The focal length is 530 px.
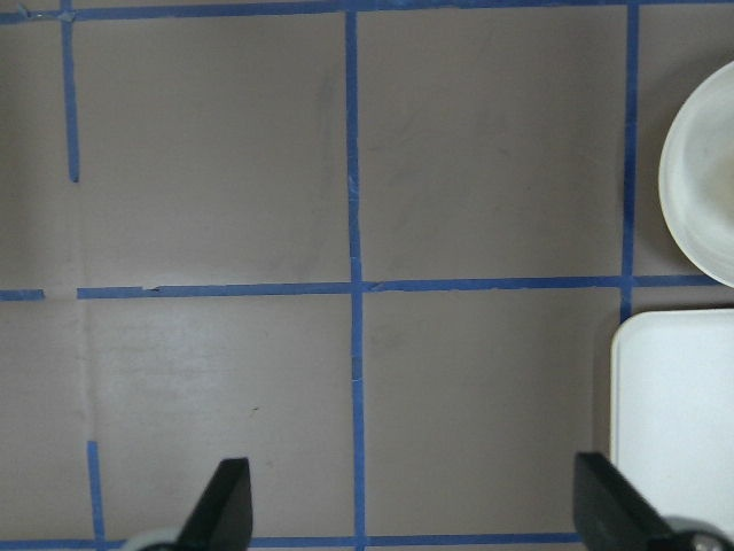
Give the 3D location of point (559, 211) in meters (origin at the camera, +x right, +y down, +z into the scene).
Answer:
(0.164, -0.055, 0.461)

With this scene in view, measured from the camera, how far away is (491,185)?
45.9 cm

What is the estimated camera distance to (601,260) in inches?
18.29

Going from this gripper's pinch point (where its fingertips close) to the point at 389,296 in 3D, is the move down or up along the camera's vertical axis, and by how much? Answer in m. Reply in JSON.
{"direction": "up", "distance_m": 0.039}

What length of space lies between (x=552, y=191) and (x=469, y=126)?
90 mm

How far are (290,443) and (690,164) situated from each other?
42.5 cm

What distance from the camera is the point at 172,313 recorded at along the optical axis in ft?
1.561

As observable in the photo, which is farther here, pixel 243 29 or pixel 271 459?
pixel 271 459

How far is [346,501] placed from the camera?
1.617 feet

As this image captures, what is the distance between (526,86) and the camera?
1.475 ft

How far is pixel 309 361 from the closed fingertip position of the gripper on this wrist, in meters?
0.326

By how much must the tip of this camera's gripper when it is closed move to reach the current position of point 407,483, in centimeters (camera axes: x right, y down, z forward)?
(2.3, 13.4, 33.0)

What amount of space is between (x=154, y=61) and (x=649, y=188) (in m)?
0.437

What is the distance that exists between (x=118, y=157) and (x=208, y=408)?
0.234 meters

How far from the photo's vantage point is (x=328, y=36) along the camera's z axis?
448 millimetres

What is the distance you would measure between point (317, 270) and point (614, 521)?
36.8 cm

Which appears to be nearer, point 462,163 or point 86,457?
point 462,163

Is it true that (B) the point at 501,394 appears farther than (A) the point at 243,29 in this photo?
Yes

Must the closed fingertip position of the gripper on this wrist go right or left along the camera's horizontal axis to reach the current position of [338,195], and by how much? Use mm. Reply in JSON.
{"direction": "left", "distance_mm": 38}

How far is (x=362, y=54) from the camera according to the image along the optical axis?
0.449 meters

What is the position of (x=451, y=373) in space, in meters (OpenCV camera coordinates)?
(0.073, 0.088, 0.478)

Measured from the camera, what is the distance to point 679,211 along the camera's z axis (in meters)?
0.450

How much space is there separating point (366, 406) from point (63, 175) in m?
0.335

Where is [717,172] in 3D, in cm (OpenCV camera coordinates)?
(29.6, -8.7, 45.1)

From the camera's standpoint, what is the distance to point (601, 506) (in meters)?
0.128
